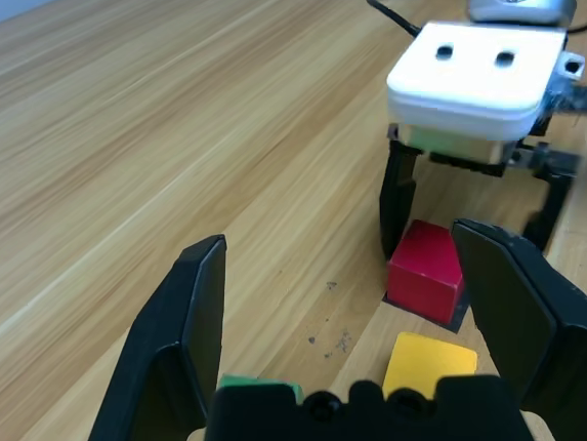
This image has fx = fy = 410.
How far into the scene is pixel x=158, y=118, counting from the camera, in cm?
46.7 centimeters
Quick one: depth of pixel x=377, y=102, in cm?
43.7 centimeters
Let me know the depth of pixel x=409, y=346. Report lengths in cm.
20.1 centimeters
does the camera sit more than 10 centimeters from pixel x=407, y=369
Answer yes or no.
yes
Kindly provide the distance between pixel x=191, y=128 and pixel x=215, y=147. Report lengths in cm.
5.0 centimeters
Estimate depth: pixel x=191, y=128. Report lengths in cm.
44.4 centimeters
